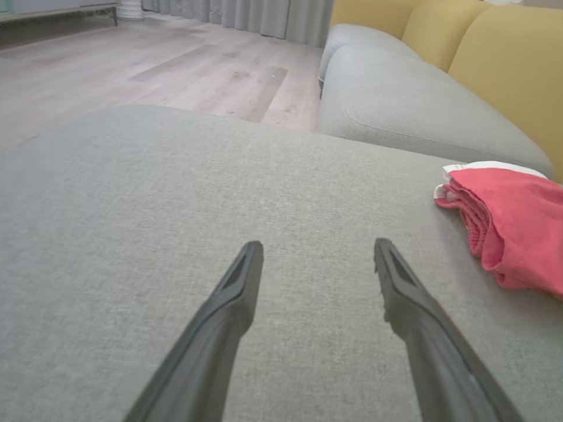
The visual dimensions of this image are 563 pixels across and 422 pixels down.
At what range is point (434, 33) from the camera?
5.482 ft

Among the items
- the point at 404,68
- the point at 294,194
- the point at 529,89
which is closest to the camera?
the point at 294,194

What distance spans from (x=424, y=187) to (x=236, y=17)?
3.833 meters

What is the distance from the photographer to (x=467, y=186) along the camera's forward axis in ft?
0.781

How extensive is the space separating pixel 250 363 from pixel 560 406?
20.0cm

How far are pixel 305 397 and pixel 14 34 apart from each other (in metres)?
2.854

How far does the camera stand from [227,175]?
299 millimetres

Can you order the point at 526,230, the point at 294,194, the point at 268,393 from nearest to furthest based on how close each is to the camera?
1. the point at 268,393
2. the point at 526,230
3. the point at 294,194

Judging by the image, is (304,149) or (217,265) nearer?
(217,265)

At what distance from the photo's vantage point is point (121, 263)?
0.207m

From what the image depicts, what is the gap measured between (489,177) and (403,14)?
280.3cm

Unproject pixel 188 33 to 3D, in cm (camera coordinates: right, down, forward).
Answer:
(-84.6, -163.2, 278.0)

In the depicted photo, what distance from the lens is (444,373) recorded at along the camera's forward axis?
0.180 ft

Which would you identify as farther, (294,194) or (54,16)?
(54,16)

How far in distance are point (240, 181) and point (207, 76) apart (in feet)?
5.788

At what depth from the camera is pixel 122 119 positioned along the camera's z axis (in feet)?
1.308

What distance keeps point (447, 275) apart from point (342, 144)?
0.248 meters

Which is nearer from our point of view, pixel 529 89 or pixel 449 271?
pixel 449 271

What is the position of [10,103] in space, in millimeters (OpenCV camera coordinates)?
(-1074, -427, 1228)

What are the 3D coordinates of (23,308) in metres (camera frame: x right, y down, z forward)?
(-0.153, 0.058, 0.179)

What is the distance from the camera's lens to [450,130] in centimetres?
62.5

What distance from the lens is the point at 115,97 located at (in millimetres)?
1394

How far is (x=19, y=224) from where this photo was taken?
230mm
